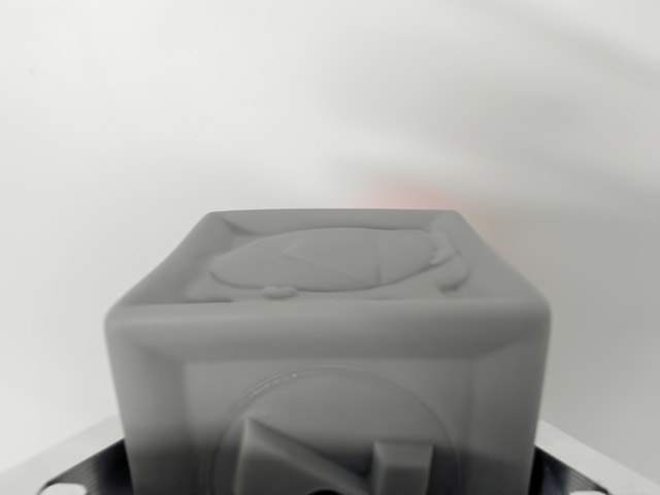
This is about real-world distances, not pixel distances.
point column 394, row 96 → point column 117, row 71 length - 114 mm
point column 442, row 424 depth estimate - 81 mm
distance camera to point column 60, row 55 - 213 mm
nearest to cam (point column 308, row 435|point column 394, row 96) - point column 308, row 435
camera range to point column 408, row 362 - 77 mm
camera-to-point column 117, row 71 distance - 215 mm
